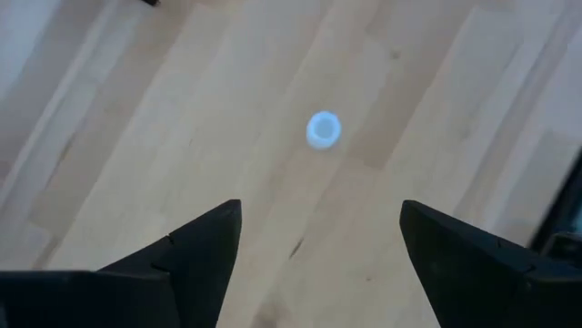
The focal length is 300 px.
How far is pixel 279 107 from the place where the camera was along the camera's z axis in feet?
1.105

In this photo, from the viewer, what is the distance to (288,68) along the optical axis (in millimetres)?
338

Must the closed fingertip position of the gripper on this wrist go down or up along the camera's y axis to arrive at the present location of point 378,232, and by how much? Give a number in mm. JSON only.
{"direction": "down", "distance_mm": 55}

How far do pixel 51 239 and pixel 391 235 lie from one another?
0.391 meters

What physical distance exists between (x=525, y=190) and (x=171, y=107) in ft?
1.367

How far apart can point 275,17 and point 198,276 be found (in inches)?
13.10

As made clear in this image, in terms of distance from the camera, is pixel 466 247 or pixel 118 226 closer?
pixel 466 247

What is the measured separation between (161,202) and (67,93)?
0.557ft

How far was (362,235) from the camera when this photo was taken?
332mm

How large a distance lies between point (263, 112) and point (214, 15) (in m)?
0.127

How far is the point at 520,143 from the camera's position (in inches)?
13.13

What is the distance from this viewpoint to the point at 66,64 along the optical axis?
13.42 inches

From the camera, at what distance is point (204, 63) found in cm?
33.9

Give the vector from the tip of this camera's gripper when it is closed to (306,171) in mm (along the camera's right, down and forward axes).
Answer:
(4, -14, 225)

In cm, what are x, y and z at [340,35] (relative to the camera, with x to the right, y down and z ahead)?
(5.4, -15.1, 33.8)

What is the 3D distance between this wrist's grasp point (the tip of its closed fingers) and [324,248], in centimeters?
23.6

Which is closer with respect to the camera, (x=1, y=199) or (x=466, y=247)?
(x=466, y=247)

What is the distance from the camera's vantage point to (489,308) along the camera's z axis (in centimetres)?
6.3

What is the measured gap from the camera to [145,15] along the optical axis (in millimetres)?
341

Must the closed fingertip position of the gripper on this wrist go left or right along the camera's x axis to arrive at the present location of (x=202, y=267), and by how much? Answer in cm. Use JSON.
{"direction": "left", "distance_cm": 3.4}

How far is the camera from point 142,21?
0.341m

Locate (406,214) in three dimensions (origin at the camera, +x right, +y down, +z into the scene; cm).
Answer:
(3.9, 1.6, 10.2)

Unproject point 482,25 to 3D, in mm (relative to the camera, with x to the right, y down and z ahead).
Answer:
(218, -164, 336)

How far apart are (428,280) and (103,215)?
361 millimetres
